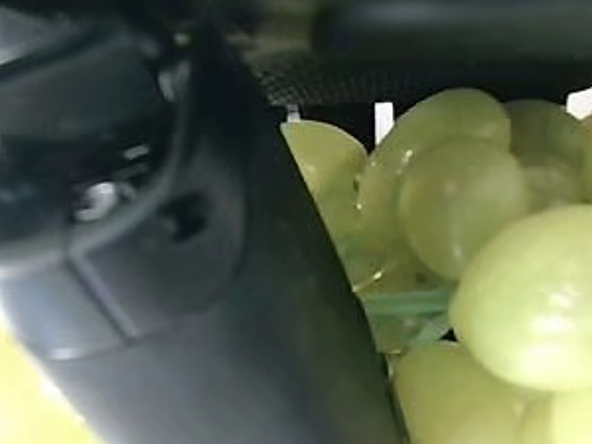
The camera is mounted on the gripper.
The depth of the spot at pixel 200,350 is 58 mm.
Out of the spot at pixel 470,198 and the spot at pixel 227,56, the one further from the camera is the spot at pixel 470,198.
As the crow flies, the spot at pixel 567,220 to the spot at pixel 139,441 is 60 mm.
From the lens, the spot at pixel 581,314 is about 69 mm away.
